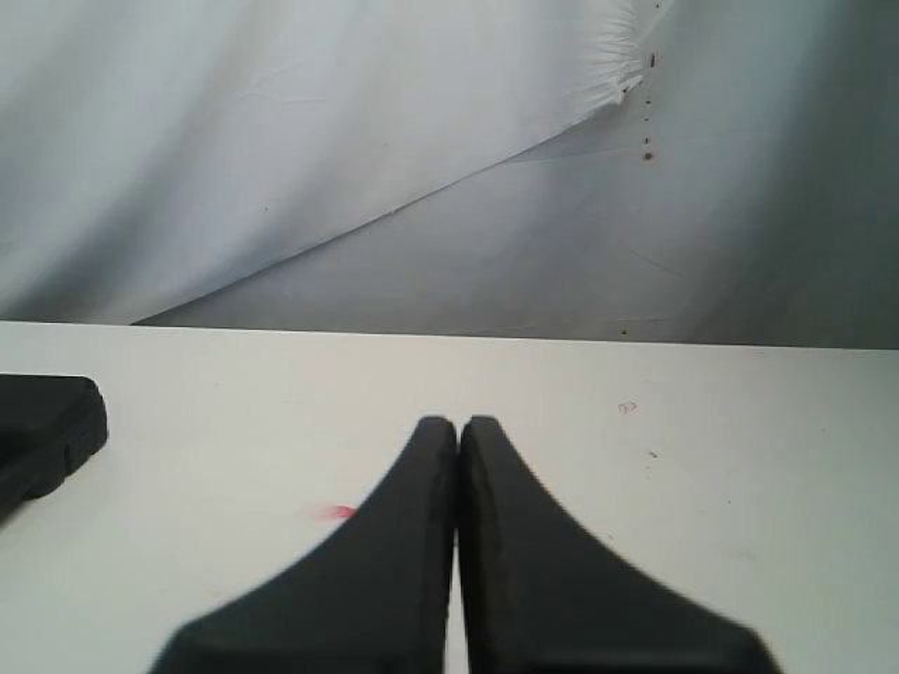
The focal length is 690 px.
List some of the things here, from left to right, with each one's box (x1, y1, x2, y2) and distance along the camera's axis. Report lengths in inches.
- black plastic object: [0, 375, 108, 517], 18.8 in
- white plastic sheet: [0, 0, 641, 323], 37.8 in

